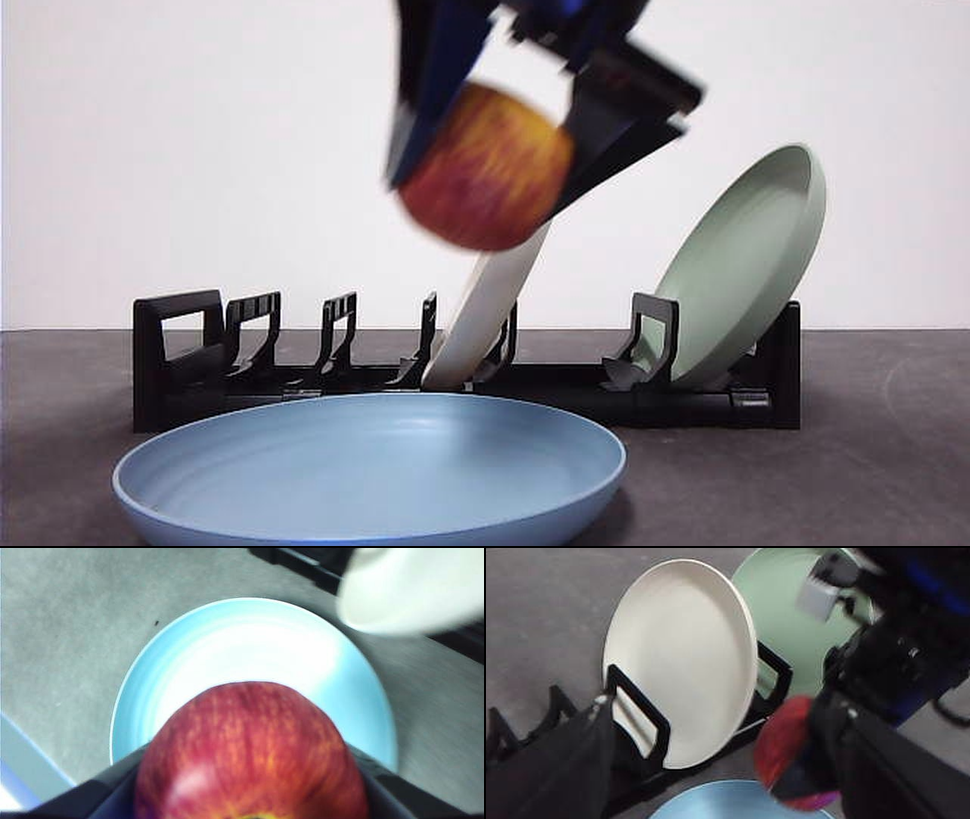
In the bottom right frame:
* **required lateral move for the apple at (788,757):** right
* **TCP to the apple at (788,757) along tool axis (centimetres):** 22
